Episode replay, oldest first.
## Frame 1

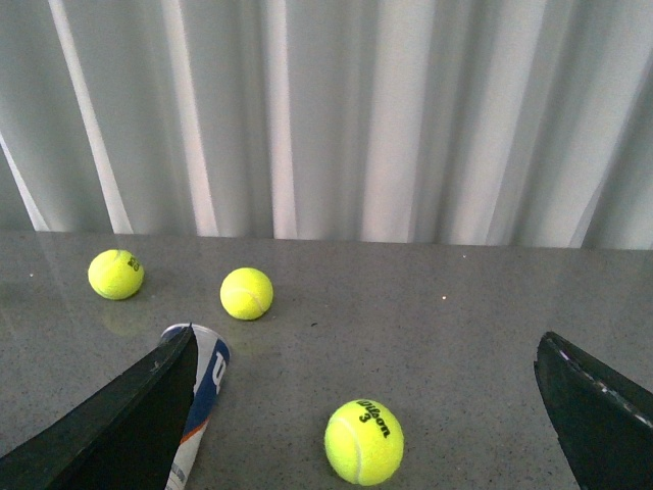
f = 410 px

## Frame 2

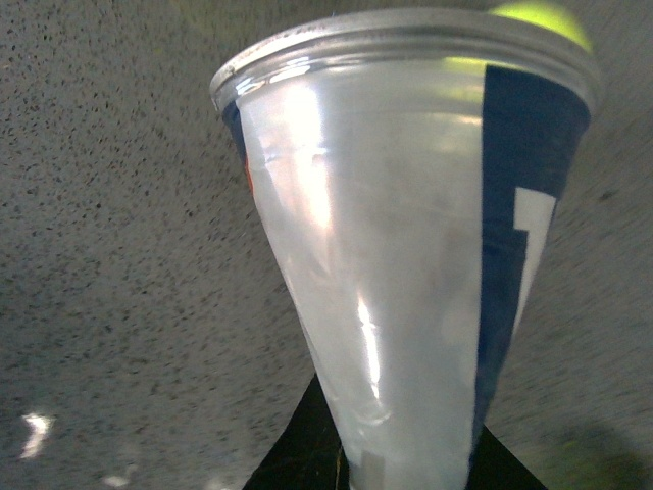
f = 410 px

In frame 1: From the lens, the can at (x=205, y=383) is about 0.396 m away.
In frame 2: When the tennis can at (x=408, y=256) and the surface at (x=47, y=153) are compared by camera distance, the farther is the surface at (x=47, y=153).
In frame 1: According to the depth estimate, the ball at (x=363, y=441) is 0.325 m from the camera.
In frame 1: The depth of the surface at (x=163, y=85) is 0.628 m.
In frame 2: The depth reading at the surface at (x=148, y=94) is 0.225 m.
